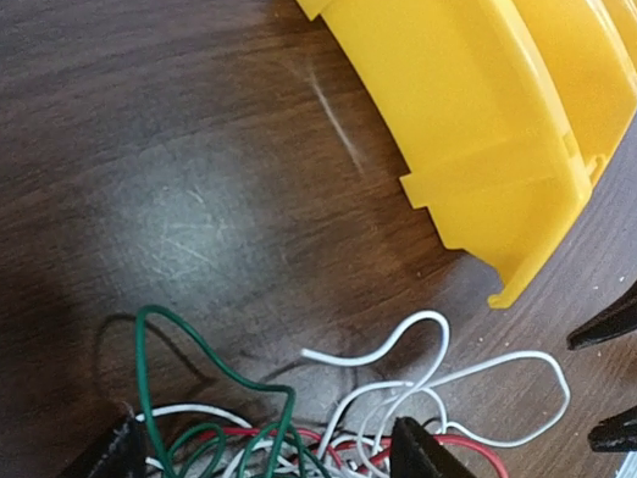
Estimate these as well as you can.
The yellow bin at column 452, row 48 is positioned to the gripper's right.
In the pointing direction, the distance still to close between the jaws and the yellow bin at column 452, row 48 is 0.07 m.
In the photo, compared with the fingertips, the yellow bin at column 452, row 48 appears higher.
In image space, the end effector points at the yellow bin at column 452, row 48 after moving up.
